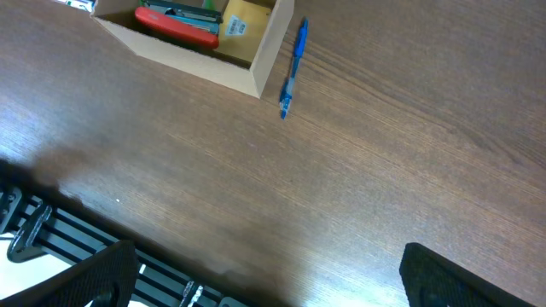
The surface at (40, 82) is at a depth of 402 mm.
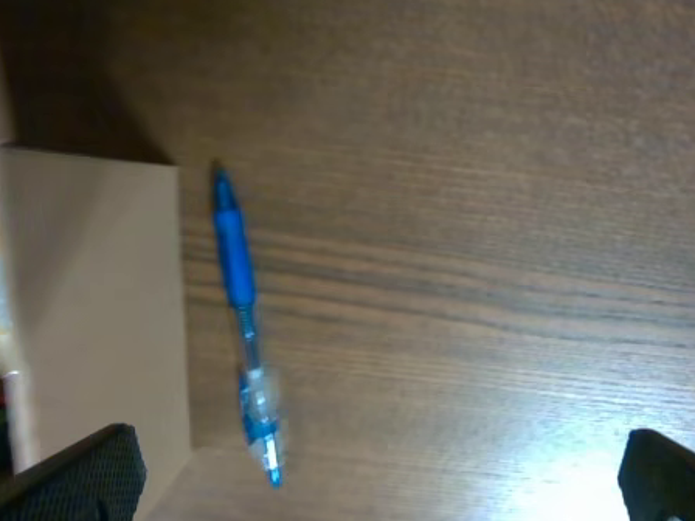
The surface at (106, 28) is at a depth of 217 mm.
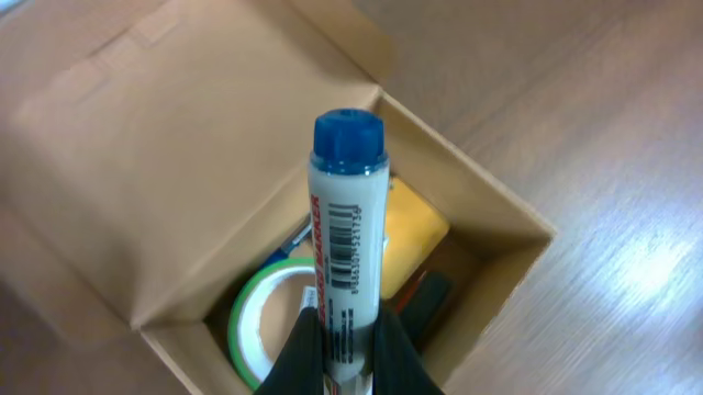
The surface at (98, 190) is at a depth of 188 mm.
